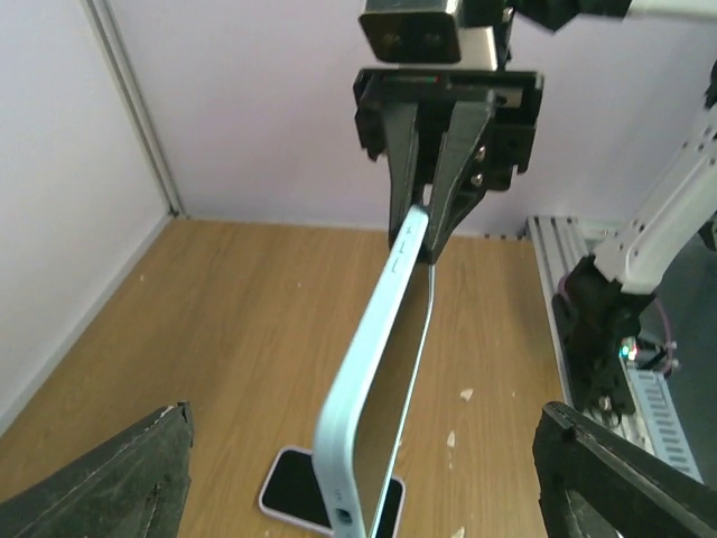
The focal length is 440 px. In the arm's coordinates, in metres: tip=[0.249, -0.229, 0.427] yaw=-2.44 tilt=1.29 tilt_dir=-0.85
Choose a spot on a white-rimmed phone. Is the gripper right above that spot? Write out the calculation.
White-rimmed phone: pixel (364, 411)
Spot straight below the gripper: (371, 529)
Error right in the image: about 0.000 m
Error up in the image: about 0.023 m
Image right, in the arm's axes = (cos(yaw), sin(yaw)) = (cos(-2.44), sin(-2.44)) = (-0.764, -0.645)
Image up, in the arm's axes = (-sin(yaw), cos(yaw)) = (0.645, -0.764)
Move = error right * image right + error up * image up = 0.000 * (-0.764, -0.645) + 0.023 * (0.645, -0.764) = (0.015, -0.018) m
New position = tip + move = (0.249, -0.229) + (0.015, -0.018) = (0.264, -0.247) m
Distance to move = sqrt(0.015^2 + (-0.018)^2) = 0.023 m
Lined up (within 0.02 m)? 0.023 >= 0.02, so no
